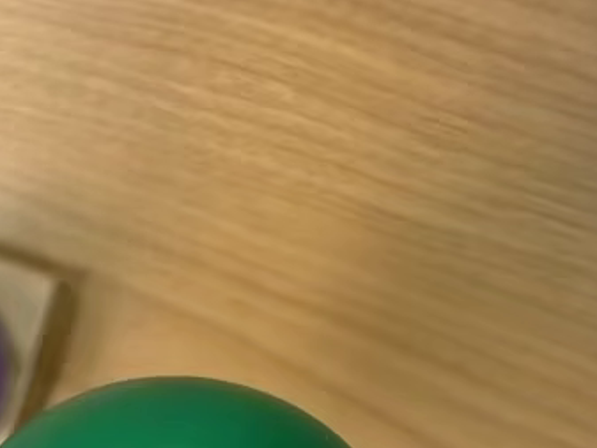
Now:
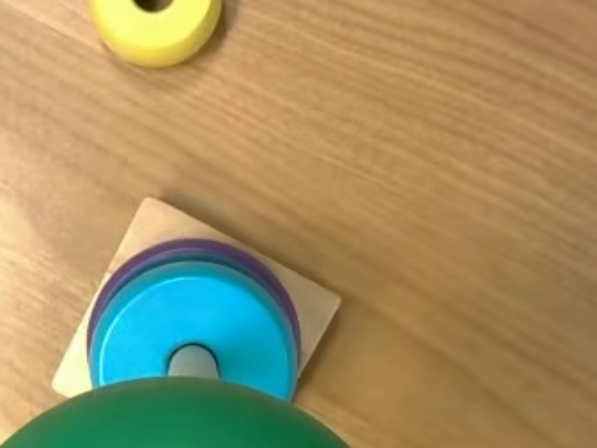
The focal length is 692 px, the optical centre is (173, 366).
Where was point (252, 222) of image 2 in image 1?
out of view
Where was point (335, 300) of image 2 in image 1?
[44, 283]
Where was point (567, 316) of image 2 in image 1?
[351, 252]
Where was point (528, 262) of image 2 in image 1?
[290, 195]
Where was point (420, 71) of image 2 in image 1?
out of view
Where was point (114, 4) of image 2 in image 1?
out of view
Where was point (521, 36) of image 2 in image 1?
out of view
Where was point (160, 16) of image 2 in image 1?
out of view
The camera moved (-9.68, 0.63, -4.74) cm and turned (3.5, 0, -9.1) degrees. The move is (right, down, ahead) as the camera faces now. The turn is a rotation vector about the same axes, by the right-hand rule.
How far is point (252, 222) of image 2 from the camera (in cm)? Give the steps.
Match in image 1: out of view, so can't triangulate
Estimated depth ≈ 27.5 cm
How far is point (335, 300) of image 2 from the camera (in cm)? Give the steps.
Match in image 1: (44, 283)
Lens distortion: small
Corrected for the turn = (44, 283) rotated by (-3.5, 0, 9.1) degrees = (56, 306)
Shift in x = 56 − 335 = -279 px
Pixels from centre = 56 − 173 = -117 px
Depth = (focal length × move right − pixels from centre × move ahead) ÷ shift = (692 × (-9.68) − (-117) × (-4.74)) ÷ (-279) = (-6698.56 − 554.58) ÷ (-279) = -7253.14 ÷ (-279) = 26.0 cm
